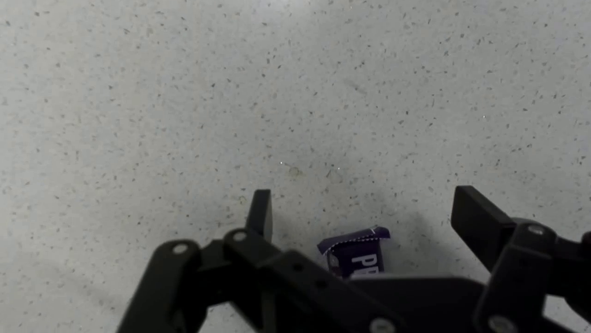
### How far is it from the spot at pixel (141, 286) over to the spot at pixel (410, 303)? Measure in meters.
0.070 meters

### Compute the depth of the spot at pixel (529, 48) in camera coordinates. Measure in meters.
0.227 meters

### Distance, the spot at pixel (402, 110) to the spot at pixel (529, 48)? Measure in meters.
0.093 meters

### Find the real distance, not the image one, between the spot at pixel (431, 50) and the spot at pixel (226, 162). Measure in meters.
0.159 meters

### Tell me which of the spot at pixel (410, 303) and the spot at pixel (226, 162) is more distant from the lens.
The spot at pixel (226, 162)

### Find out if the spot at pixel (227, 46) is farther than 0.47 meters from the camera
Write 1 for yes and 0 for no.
0

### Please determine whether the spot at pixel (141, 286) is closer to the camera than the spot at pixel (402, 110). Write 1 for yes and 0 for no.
1

